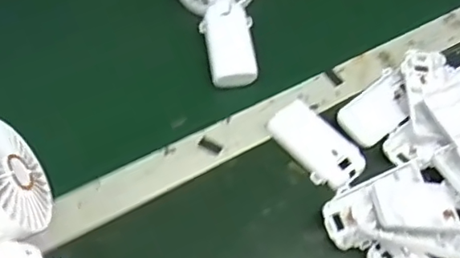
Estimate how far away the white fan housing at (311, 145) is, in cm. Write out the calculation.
Edges: (279, 110), (352, 182)
Physical size ≈ 9.4 cm
Apparent size = √((352 − 279)² + (182 − 110)²) = 103 px
Focal length ≈ 550 px
Distance from the camera = focal length × physical size / apparent size = 550 × 9.4 / 103 = 50.2 cm
